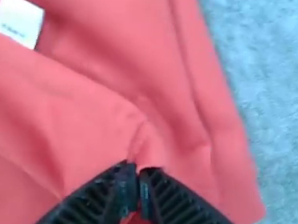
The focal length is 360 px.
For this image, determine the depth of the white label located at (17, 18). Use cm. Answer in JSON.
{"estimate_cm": 13.8}

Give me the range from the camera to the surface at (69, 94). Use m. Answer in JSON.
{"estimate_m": 0.139}

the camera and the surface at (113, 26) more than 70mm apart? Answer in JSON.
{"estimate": true}

